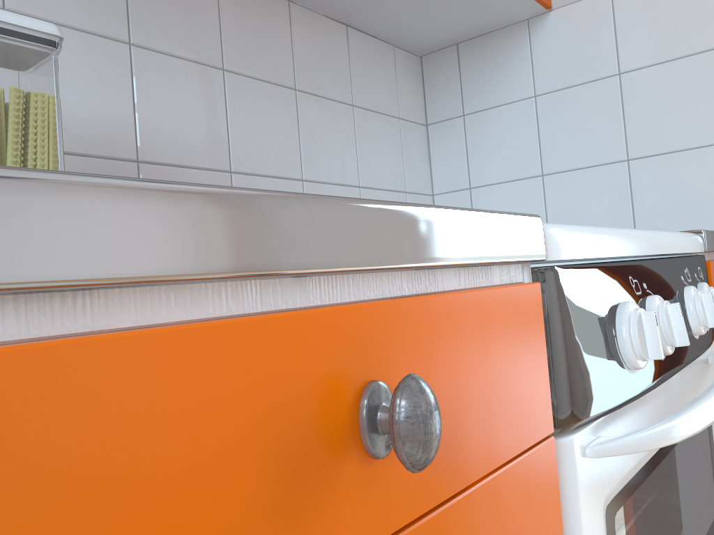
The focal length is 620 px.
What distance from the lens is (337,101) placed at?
4.45 feet

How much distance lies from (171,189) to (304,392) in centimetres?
9

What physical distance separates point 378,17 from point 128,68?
640 mm

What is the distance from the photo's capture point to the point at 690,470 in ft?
2.40

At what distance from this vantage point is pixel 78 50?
899mm

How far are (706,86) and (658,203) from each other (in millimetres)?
242

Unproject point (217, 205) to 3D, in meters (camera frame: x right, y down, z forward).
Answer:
(-0.04, -0.02, 0.21)

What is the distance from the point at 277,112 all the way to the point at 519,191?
2.04ft

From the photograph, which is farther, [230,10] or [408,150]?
[408,150]

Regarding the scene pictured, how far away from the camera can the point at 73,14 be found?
899 millimetres

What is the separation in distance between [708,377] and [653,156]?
1.97 feet

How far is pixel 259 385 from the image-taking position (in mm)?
222

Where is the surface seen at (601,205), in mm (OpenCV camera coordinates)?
(576, -120, 1354)

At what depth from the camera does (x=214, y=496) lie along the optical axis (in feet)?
0.66

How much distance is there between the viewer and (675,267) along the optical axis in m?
0.73

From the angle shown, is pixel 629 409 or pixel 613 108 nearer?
pixel 629 409

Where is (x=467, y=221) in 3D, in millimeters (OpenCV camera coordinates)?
(73, -22, 352)

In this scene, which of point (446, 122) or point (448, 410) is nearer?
point (448, 410)

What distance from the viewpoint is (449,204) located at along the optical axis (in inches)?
62.8

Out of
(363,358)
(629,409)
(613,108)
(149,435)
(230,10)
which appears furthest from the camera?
(613,108)

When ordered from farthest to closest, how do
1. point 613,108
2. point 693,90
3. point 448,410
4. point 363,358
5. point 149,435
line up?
point 613,108, point 693,90, point 448,410, point 363,358, point 149,435

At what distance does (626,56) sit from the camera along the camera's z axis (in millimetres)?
1314

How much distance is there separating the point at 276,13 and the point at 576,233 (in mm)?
926
